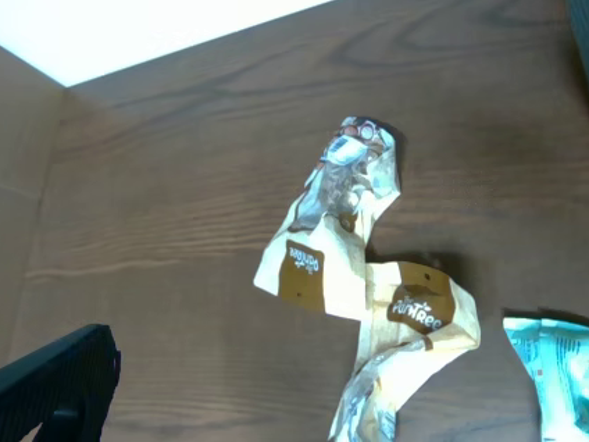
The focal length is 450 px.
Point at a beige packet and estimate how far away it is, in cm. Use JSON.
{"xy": [313, 267], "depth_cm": 46.2}
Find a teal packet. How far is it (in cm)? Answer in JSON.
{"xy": [556, 345], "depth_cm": 36.4}
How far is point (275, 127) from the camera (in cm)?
59.9
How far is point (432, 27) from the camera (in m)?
0.560
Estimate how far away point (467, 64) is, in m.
0.525
